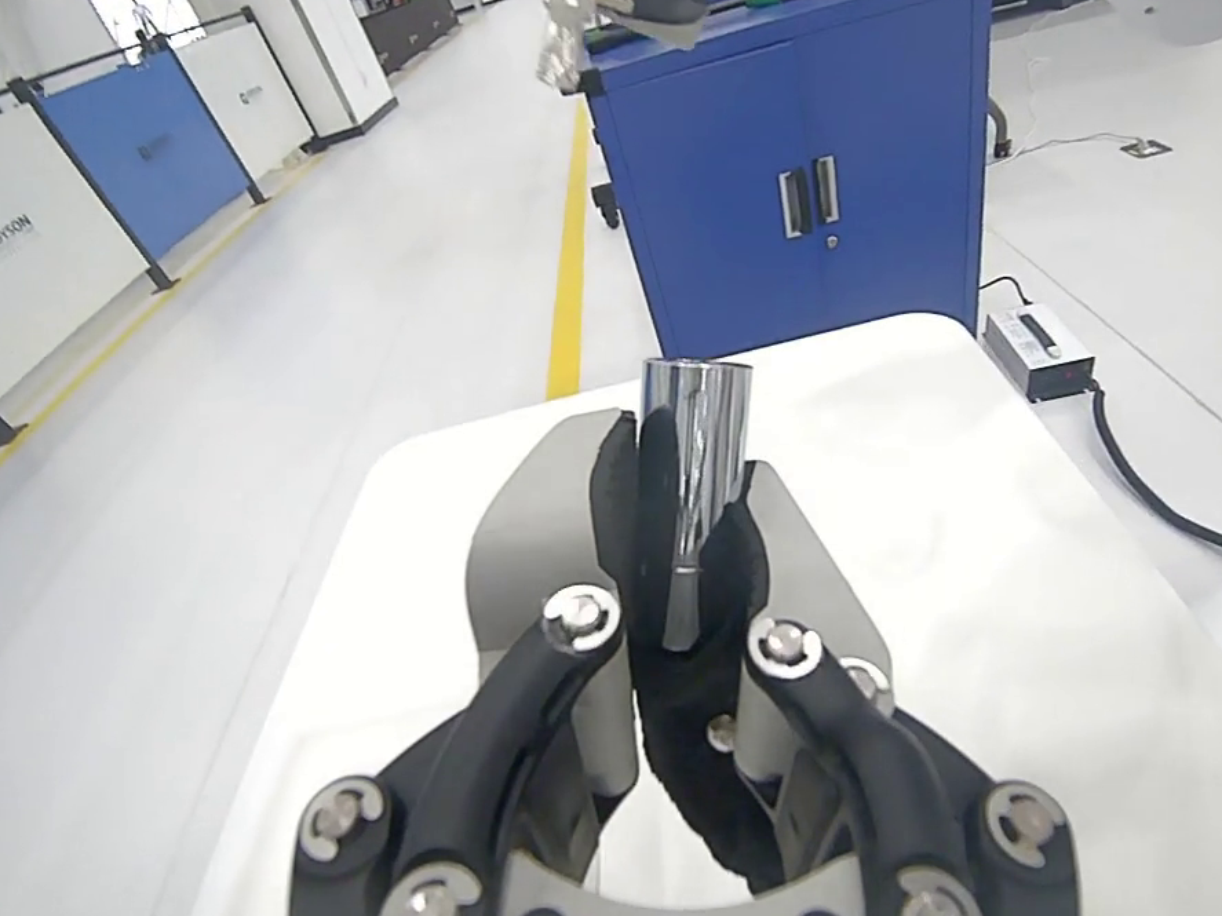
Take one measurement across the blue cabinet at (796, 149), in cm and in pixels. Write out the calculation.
Actual span: about 61.9 cm
Opposite edges: (609, 171), (984, 128)
Span in the image = sqrt((984 - 609)^2 + (171 - 128)^2) = 377 px
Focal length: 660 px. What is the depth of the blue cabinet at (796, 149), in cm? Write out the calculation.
Depth = focal length * actual span / span in the image = 660 * 61.9 / 377 = 108.4 cm
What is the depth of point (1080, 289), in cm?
166.4
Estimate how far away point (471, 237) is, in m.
2.906
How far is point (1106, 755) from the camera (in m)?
0.319
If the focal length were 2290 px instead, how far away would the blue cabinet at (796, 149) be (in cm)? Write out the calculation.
Depth = focal length * actual span / span in the image = 2290 * 61.9 / 377 = 376.0 cm
